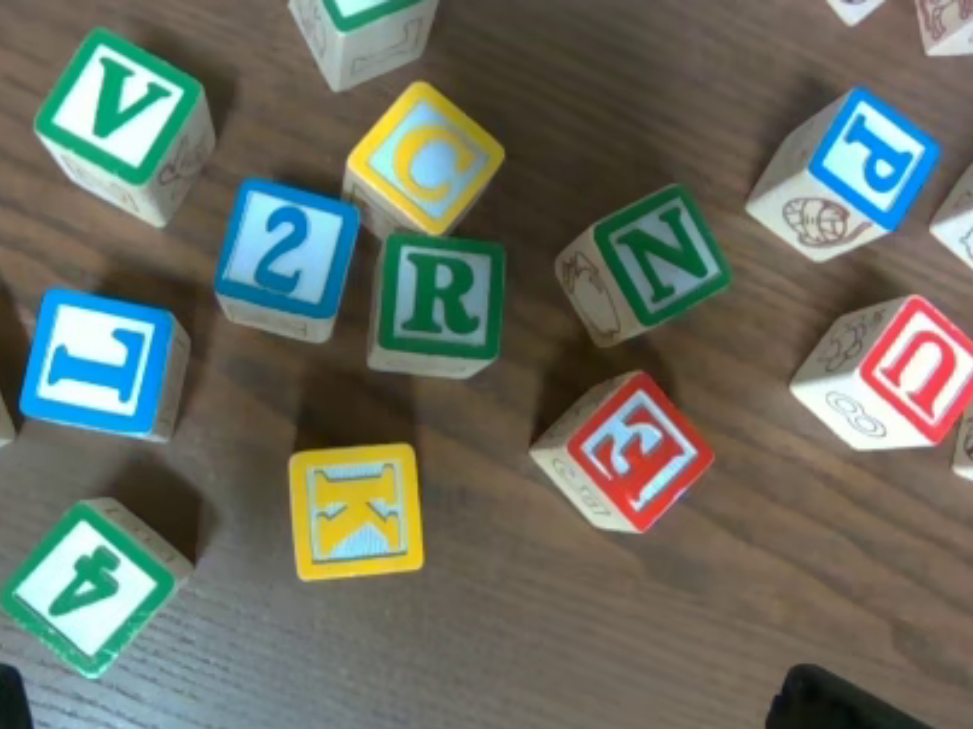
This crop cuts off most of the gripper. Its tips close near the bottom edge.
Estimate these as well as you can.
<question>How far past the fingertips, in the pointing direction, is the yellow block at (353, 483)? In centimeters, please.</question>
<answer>about 9.1cm</answer>
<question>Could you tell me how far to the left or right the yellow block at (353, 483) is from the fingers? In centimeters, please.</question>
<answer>left 0.9cm</answer>
